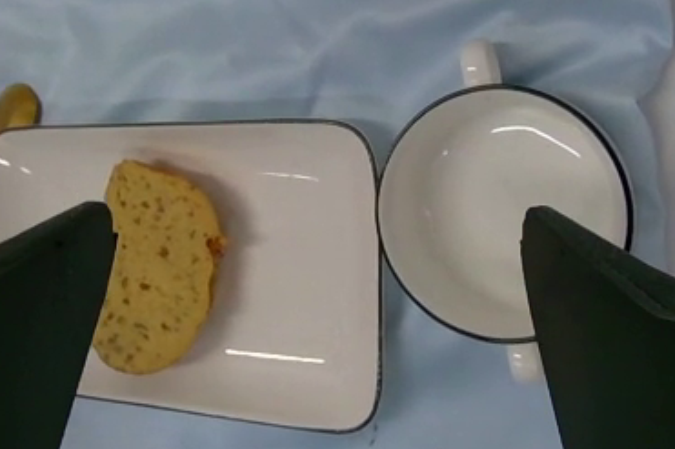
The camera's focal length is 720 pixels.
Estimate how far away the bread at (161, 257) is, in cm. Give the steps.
True size ≈ 10.5 cm
Endpoints: (152, 371), (169, 174)
Size in the image = √((169 - 152)² + (371 - 174)²) = 198 px
Distance from the camera = focal length × true size / size in the image = 720 × 10.5 / 198 = 38.2 cm
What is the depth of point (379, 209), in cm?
31.3
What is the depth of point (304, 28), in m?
0.373
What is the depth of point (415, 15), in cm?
34.7
